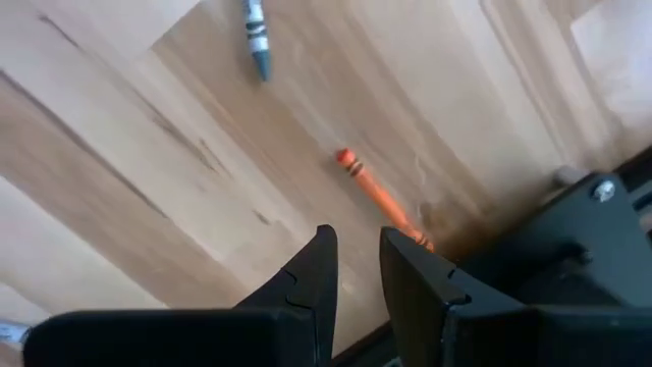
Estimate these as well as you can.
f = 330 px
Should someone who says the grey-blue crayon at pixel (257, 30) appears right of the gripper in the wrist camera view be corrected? yes
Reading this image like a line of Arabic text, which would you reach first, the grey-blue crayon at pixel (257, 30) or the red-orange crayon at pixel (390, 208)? the red-orange crayon
